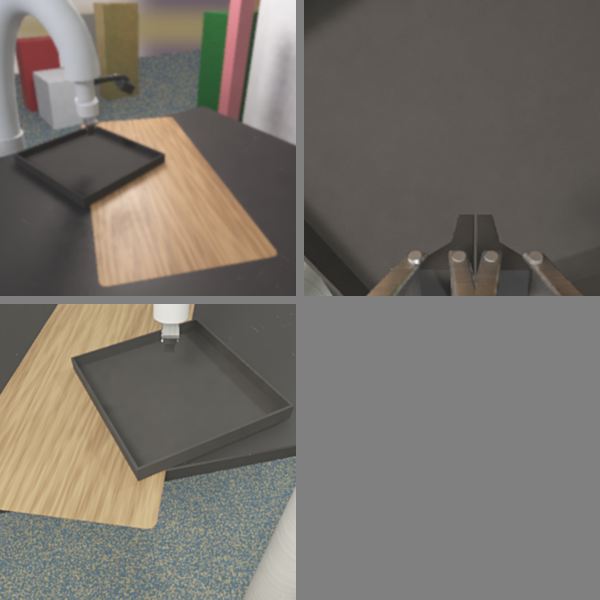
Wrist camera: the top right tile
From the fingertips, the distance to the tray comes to 0.079 m.
